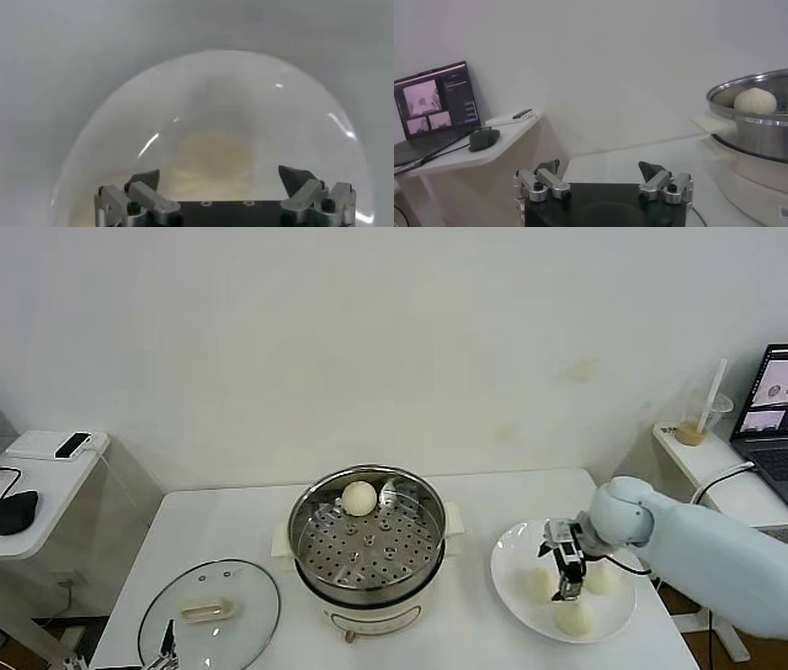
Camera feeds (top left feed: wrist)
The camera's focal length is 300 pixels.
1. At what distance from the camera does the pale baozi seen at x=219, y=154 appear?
~291 mm
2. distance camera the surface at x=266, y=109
~296 mm
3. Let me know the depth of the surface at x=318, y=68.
~315 mm
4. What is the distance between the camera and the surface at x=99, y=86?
~273 mm
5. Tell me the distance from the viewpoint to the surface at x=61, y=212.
~253 mm
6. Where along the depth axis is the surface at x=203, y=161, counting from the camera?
~288 mm
